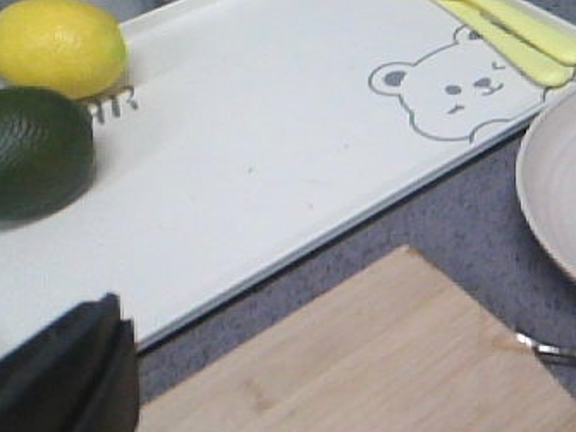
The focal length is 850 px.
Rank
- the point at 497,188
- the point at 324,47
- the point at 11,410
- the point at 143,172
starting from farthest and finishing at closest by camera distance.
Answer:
the point at 324,47 → the point at 143,172 → the point at 497,188 → the point at 11,410

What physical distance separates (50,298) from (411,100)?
0.22 meters

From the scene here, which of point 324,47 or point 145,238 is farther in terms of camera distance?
point 324,47

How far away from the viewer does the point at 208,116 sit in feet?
1.65

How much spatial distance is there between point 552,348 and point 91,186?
0.849ft

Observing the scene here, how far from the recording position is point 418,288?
36.8 centimetres

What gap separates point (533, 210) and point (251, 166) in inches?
6.19

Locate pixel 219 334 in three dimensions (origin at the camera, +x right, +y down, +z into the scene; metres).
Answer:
(-0.030, 0.052, 0.387)

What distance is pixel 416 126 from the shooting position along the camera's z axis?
469 mm

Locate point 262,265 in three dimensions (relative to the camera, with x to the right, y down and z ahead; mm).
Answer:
(-11, 23, 394)

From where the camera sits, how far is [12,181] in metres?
0.43

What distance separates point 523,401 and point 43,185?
0.25m

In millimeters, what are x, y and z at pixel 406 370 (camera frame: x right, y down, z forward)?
(47, 61, 339)

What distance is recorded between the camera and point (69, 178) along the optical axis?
1.458ft

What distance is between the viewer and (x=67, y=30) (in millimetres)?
490

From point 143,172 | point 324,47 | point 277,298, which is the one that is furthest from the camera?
point 324,47

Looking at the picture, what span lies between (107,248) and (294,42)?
19.6 cm

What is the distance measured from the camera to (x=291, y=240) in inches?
16.44

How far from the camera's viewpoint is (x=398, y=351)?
0.35m

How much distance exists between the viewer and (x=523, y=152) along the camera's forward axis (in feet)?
1.33

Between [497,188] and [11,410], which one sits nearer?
[11,410]

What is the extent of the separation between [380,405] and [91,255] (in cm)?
17.5

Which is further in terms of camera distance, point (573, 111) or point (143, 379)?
point (573, 111)
